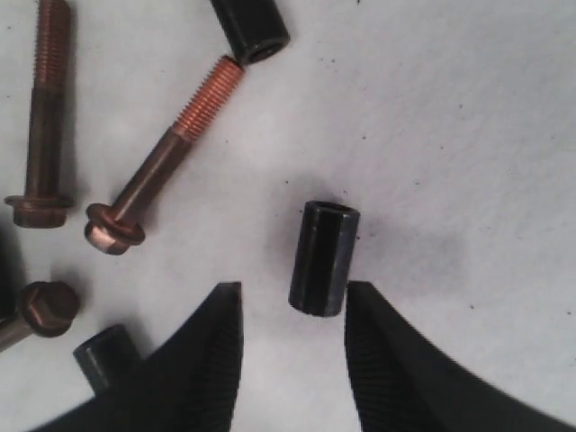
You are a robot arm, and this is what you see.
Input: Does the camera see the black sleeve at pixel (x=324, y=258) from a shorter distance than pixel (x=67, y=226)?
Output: Yes
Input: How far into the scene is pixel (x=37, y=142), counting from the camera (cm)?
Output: Approximately 14.1 cm
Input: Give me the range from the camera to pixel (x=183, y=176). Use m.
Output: Approximately 0.148 m
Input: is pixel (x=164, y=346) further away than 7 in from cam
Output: No
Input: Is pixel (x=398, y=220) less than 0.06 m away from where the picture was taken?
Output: No
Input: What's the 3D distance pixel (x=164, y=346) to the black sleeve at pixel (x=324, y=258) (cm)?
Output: Approximately 5.8 cm
